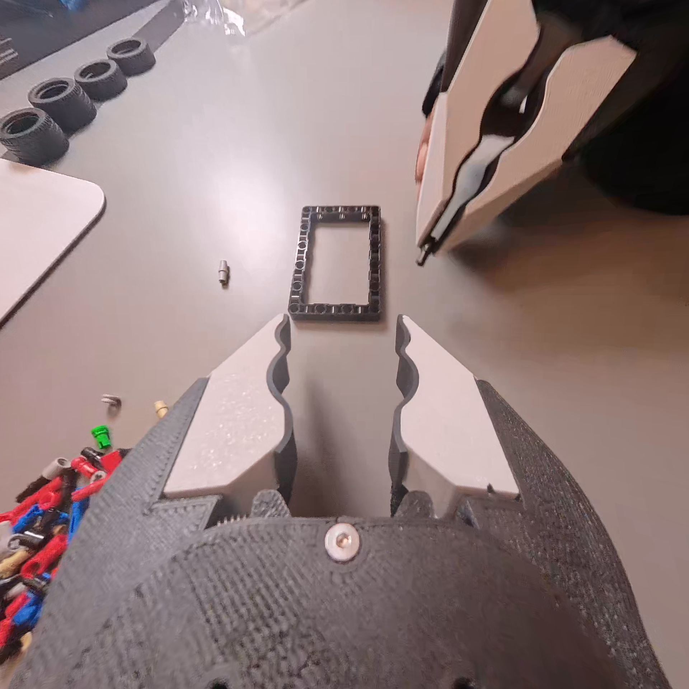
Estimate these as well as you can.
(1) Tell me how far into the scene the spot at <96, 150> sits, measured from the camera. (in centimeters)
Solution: 25.7
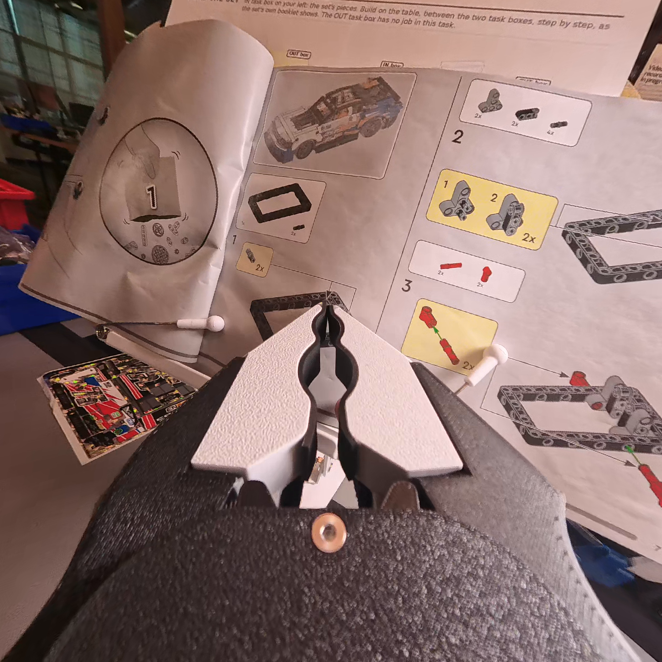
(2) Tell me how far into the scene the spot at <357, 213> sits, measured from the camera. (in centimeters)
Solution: 15.4
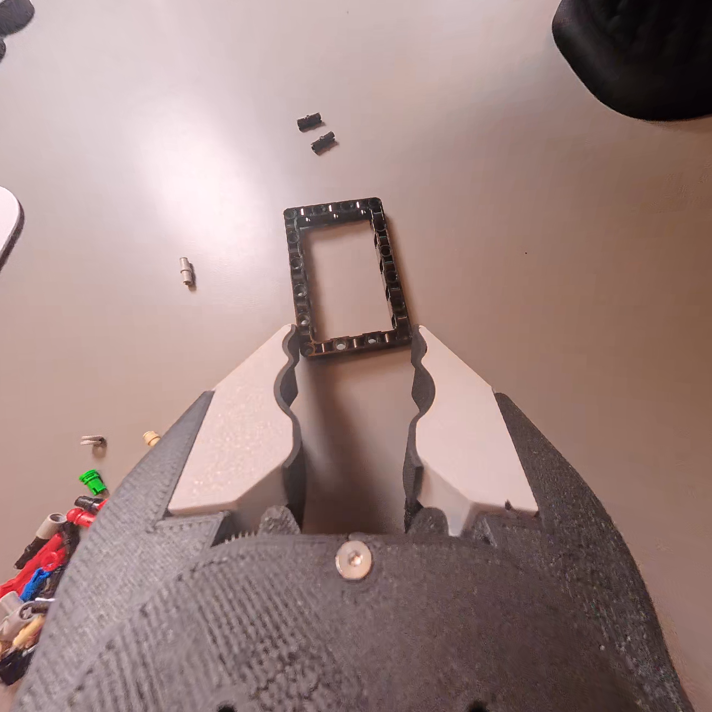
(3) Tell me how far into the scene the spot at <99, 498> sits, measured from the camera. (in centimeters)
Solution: 14.2
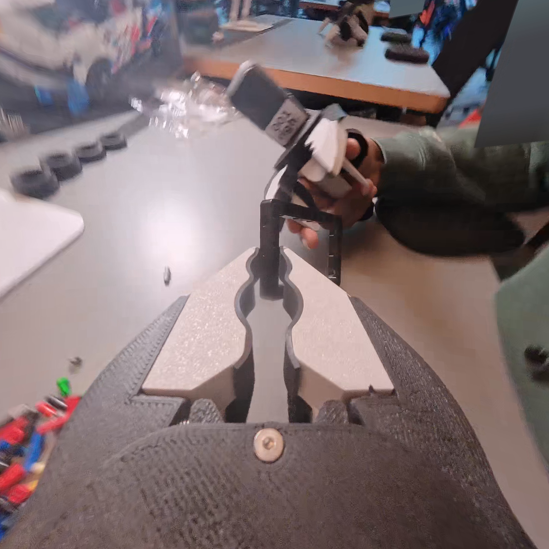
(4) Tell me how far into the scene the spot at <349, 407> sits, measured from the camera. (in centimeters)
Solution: 6.2
